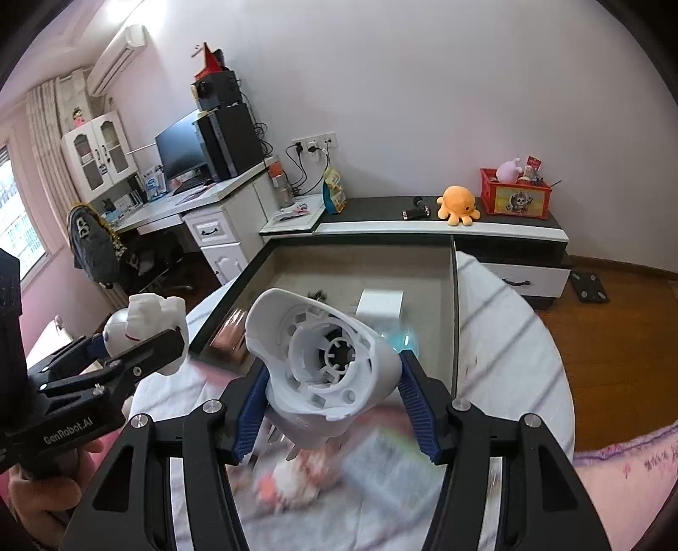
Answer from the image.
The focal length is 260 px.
Find a white cube and give the pixel.
Answer: (379, 303)
Checking: how far is the spot at pixel (432, 352) from my camera right now?
Answer: Its depth is about 10.1 inches.
At which pixel can you see an open box, and how far away, in inches?
Answer: (454, 305), 9.3 inches
